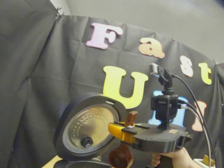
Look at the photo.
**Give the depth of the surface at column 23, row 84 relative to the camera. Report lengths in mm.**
Roughly 706 mm.

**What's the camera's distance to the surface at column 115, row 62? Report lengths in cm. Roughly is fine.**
Depth: 102 cm.

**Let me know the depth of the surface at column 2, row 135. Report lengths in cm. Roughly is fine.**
It's roughly 45 cm from the lens.

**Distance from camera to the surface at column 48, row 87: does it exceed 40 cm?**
yes

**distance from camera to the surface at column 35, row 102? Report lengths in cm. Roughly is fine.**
That's 75 cm.

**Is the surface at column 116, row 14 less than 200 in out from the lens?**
yes

